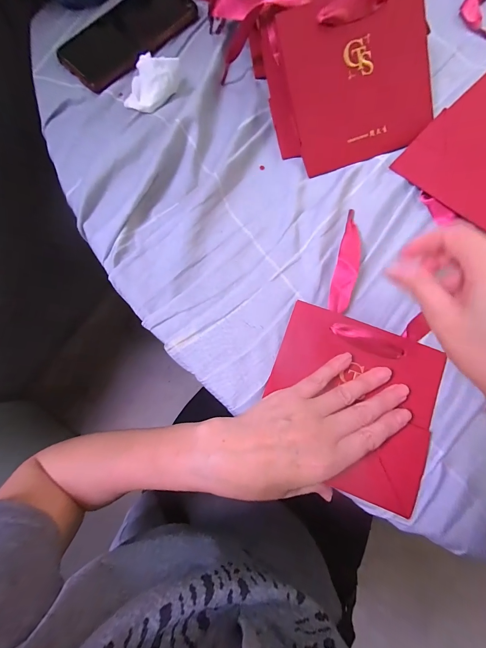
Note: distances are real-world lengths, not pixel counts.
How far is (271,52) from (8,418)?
3.602 feet

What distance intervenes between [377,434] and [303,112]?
30.0cm

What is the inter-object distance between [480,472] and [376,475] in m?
0.08

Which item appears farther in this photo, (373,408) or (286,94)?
(286,94)

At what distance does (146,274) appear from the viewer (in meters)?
0.27

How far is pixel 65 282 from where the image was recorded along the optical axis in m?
0.65

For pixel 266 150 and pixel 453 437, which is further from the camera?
pixel 266 150

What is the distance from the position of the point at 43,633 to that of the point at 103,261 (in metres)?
0.26

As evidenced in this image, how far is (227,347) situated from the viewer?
266 millimetres

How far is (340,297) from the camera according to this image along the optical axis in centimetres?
26.7

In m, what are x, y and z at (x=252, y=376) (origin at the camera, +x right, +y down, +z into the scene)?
(0.008, 0.046, 0.262)

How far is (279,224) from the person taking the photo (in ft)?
0.93

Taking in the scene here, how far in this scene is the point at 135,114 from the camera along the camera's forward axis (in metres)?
0.30

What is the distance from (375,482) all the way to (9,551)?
0.27 m

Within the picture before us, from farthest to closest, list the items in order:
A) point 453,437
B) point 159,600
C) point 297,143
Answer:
point 297,143 → point 453,437 → point 159,600

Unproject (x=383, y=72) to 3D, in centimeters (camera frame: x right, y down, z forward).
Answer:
(13.7, -24.8, 27.0)

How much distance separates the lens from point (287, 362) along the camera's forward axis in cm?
26.3

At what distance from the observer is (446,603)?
92.1cm

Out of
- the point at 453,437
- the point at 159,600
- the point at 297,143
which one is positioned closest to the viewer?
the point at 159,600

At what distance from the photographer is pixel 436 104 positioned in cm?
31.1

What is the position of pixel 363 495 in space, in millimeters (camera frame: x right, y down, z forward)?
(98, 138, 246)

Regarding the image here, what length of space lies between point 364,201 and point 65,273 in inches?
25.23

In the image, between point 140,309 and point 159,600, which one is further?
point 140,309
